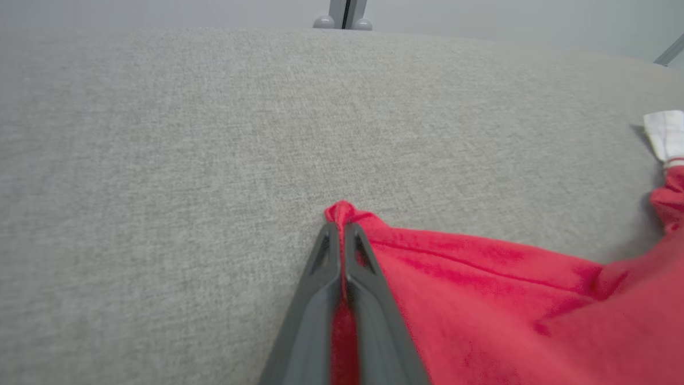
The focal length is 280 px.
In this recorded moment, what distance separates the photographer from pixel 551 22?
65.0 centimetres

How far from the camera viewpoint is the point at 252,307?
85mm

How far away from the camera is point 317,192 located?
4.60 inches

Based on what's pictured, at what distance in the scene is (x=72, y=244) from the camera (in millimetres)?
88

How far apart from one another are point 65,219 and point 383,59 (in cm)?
19.8

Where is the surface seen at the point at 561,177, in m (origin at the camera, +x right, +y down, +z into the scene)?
(0.124, -0.009, 0.154)

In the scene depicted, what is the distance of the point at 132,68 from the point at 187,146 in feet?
0.23

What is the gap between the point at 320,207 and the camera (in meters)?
0.11

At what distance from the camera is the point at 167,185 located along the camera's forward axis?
0.11 m

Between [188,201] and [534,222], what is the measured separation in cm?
14.9

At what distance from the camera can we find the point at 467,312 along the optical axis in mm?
89

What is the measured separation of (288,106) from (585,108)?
24.0 centimetres

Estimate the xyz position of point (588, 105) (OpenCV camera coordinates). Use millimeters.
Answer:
(207, -74, 227)

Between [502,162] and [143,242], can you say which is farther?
[502,162]

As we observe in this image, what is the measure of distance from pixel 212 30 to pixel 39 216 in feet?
0.52

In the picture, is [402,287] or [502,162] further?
[502,162]

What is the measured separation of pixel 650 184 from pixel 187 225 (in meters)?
0.27

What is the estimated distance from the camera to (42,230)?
8.8 centimetres

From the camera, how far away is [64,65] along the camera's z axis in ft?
0.47

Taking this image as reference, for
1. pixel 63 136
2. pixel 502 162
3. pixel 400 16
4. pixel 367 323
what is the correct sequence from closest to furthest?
pixel 367 323
pixel 63 136
pixel 502 162
pixel 400 16

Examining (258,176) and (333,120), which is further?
(333,120)

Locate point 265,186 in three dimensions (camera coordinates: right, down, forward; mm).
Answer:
(-30, -2, 114)

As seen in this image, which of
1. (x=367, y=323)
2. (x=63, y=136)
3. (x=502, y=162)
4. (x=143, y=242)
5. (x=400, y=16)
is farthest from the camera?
(x=400, y=16)
